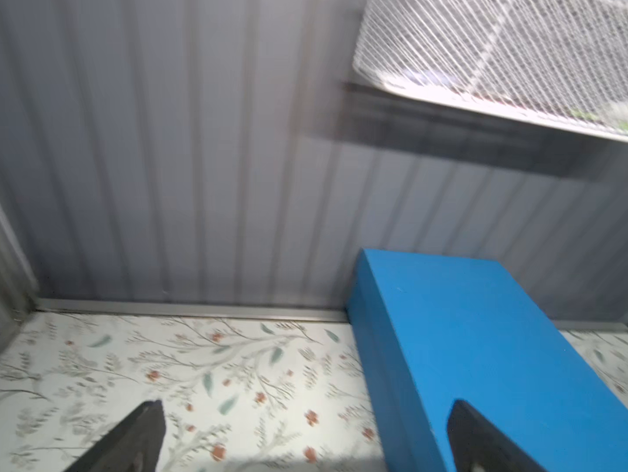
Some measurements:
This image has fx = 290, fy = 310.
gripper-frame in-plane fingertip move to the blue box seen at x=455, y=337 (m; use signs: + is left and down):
[-0.189, 0.166]
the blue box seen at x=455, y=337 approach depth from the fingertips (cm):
21.4
